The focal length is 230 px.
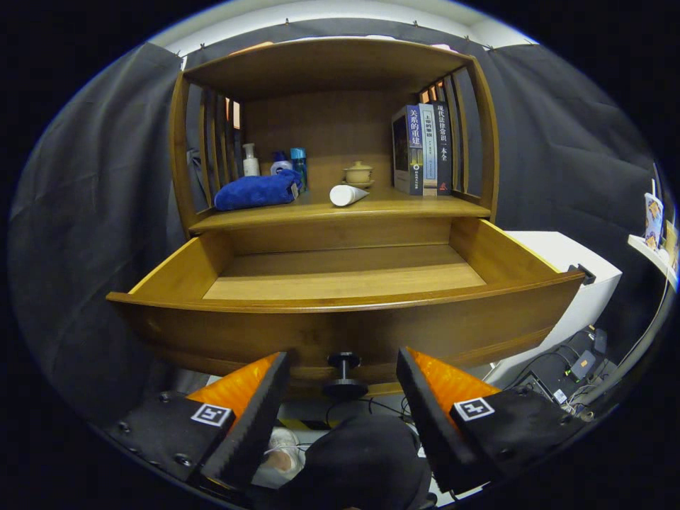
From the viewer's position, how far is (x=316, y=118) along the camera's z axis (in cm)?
56.3

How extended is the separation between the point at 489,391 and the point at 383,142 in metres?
0.697

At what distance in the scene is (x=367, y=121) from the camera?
570mm

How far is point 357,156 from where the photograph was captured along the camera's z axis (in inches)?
24.48

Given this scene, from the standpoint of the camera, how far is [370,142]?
0.601 m

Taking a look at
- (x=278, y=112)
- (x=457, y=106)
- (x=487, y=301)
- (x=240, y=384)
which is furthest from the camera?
(x=278, y=112)

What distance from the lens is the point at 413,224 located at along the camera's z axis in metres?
0.459

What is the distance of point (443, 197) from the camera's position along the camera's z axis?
446 millimetres

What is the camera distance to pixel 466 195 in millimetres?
406

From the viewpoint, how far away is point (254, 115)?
545 mm

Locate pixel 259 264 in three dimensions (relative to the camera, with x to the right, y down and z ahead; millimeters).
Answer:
(-162, 21, 449)

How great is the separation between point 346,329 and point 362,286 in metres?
0.211

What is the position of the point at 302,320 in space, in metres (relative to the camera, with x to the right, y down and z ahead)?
(-0.025, 0.051, 0.150)

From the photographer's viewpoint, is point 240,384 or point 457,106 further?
point 457,106

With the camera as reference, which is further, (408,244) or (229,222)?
(408,244)

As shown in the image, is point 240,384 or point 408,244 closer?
point 240,384

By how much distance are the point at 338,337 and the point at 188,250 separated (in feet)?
0.992

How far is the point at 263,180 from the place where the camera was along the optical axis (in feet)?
1.590

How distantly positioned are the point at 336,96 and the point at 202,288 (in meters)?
0.667

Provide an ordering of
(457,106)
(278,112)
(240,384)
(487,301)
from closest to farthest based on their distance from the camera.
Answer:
(240,384) → (487,301) → (457,106) → (278,112)

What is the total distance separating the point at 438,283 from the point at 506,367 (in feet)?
1.297

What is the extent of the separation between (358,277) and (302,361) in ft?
0.755

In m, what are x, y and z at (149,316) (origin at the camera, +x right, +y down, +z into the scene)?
(-0.184, 0.065, 0.160)
